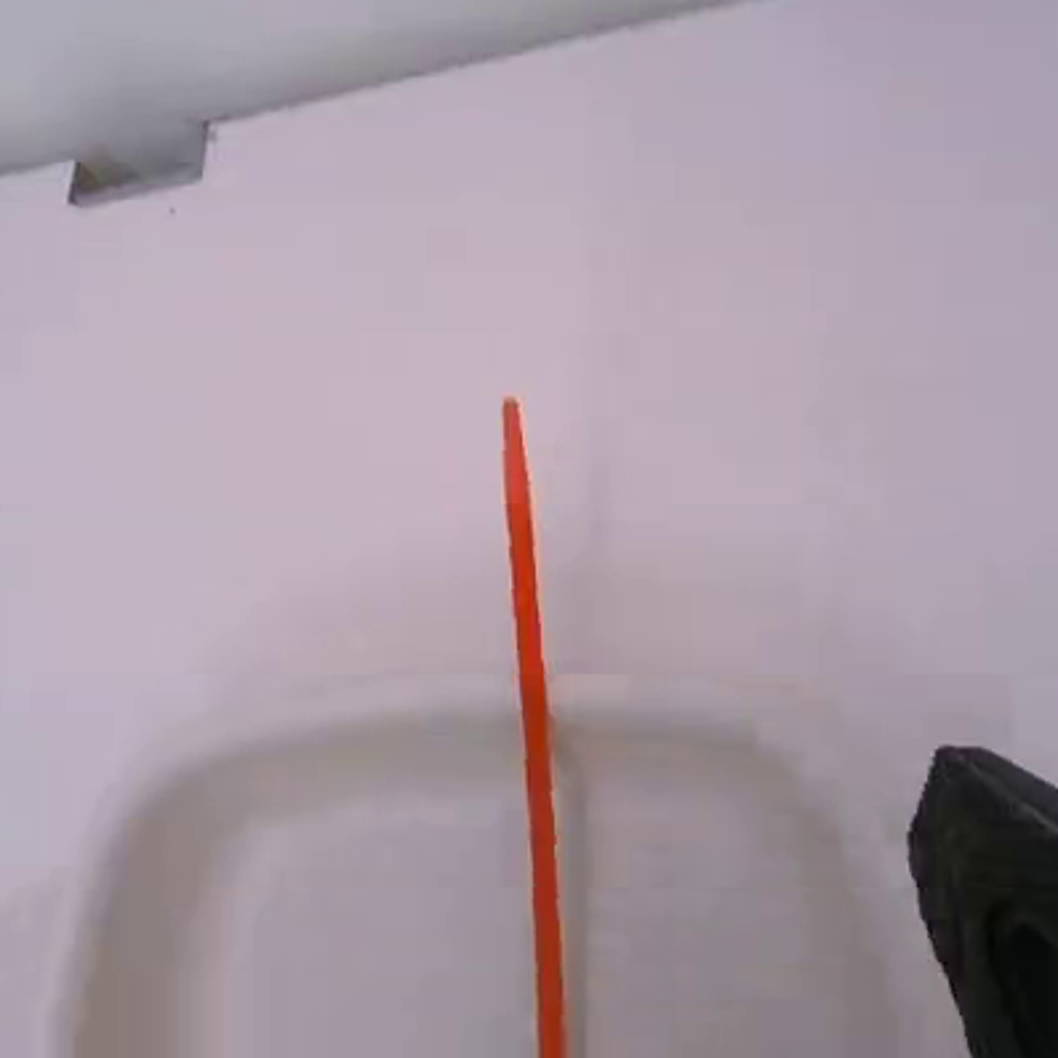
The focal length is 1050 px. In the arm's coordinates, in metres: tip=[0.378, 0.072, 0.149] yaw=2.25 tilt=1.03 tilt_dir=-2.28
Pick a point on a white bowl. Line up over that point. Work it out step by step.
White bowl: pixel (286, 870)
Where the gripper would land: (654, 967)
Error right in the image ≈ -0.096 m
Error up in the image ≈ 0.026 m
Image right, in the arm's axes = (cos(yaw), sin(yaw)) = (cos(2.25), sin(2.25)) = (-0.628, 0.778)
Image up, in the arm's axes = (-sin(yaw), cos(yaw)) = (-0.778, -0.628)
Move = error right × image right + error up × image up = -0.096 × (-0.628, 0.778) + 0.026 × (-0.778, -0.628) = (0.040, -0.091) m
Target = tip + move = (0.378, 0.072) + (0.040, -0.091) = (0.418, -0.019) m
Length of the move = √(0.040² + (-0.091)²) = 0.099 m
Lined up to begin with (within 0.02 m)? 0.099 ≥ 0.02, so no
